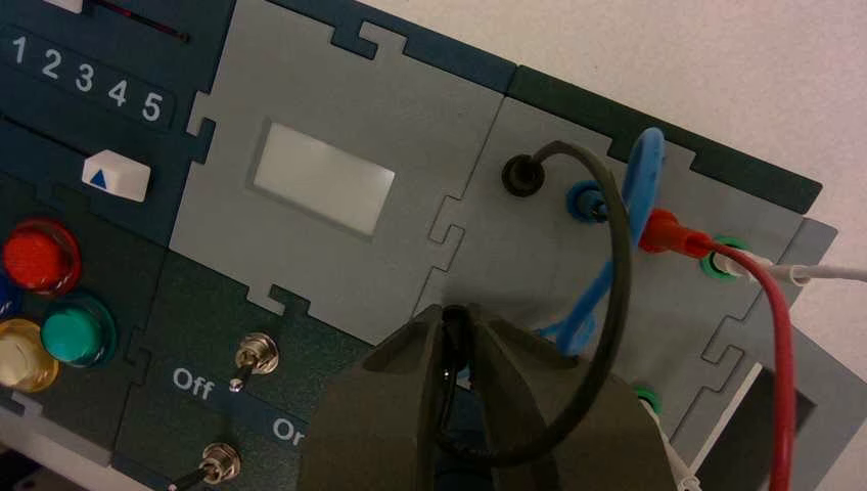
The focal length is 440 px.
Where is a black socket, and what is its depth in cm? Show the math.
Location: (523, 177)
Endpoints: (501, 175), (544, 175)
Span in pixels = 544 - 501 = 43 px
Physical span: about 1.4 cm
Depth = focal length * physical span / span in pixels = 440 * 1.4 / 43 = 14.3 cm
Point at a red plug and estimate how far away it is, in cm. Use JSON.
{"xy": [670, 233], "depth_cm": 12.6}
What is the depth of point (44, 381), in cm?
18.9
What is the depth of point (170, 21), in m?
0.15
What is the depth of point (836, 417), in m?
0.14
